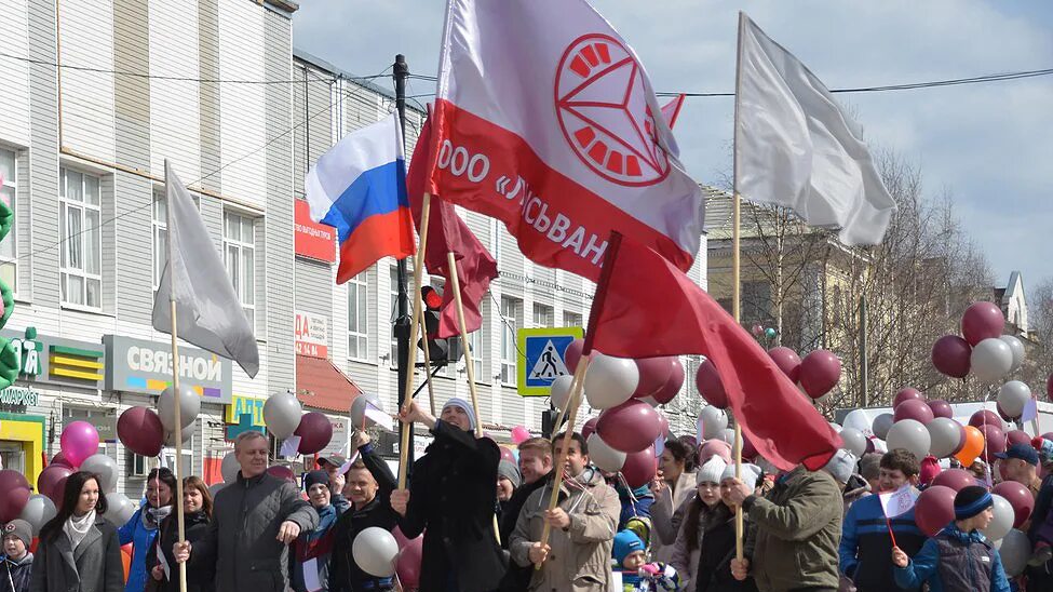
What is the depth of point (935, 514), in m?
10.023
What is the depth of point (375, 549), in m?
9.547
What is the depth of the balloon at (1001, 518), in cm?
1131.2
